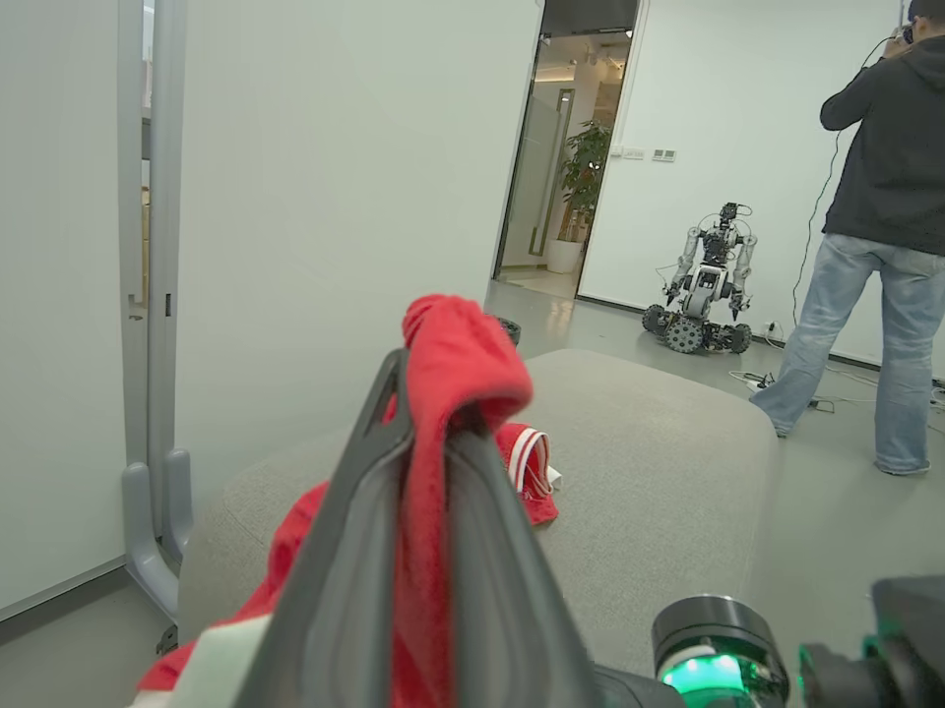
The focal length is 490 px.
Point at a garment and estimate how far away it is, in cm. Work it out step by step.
Pixel: (941, 101)
Edge pixels: (928, 39), (928, 252)
Apparent size = 252 − 39 = 213 px
Physical size ≈ 70.2 cm
Distance from the camera = focal length × physical size / apparent size = 490 × 70.2 / 213 = 161.5 cm
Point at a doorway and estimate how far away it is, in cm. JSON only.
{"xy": [583, 60], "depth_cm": 449.2}
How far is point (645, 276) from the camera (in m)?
3.876
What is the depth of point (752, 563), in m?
0.517
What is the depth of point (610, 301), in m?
4.113
